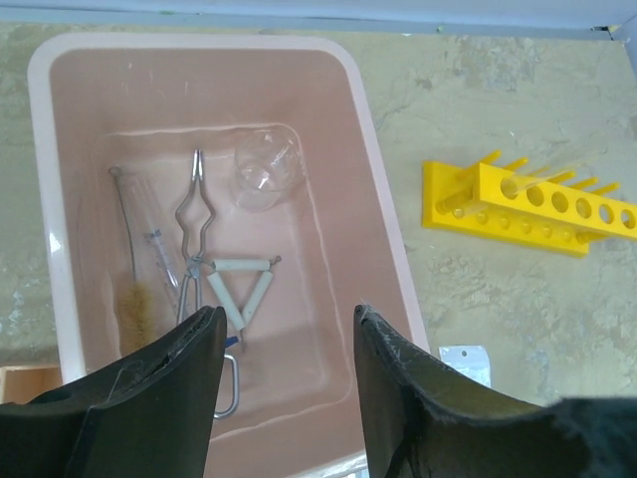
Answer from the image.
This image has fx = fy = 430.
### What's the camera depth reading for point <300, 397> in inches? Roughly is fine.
15

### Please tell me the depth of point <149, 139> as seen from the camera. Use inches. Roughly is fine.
14

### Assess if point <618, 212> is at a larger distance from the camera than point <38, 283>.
Yes.

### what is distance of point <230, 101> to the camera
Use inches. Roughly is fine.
14

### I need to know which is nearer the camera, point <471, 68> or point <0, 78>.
point <0, 78>

